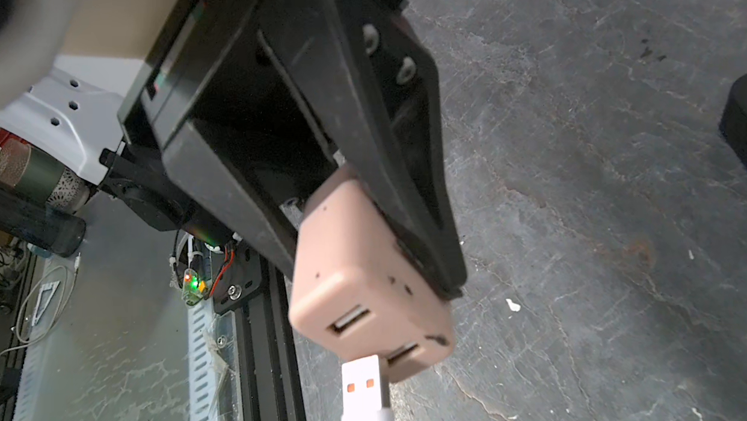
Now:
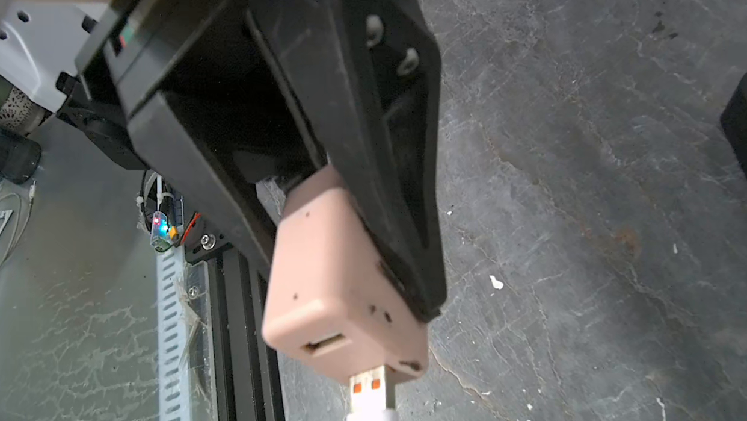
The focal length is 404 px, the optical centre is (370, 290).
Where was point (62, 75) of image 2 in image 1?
[104, 151]
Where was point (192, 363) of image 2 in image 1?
[221, 410]
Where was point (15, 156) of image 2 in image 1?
[63, 232]
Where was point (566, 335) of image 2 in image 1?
[589, 351]
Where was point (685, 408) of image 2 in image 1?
[725, 416]
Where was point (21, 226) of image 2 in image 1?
[67, 294]
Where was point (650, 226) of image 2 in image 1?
[662, 236]
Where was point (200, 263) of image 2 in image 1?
[228, 313]
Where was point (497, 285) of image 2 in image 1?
[514, 307]
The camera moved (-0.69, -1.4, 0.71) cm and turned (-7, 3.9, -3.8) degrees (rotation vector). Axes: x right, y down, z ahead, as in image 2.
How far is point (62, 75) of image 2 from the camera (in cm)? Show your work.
Match in image 1: (104, 151)
Lens distortion: small, but non-square pixels can throw off triangulation
Depth: about 28.9 cm
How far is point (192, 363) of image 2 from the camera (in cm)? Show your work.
Match in image 1: (221, 410)
Lens distortion: small, but non-square pixels can throw off triangulation
Depth: about 37.7 cm
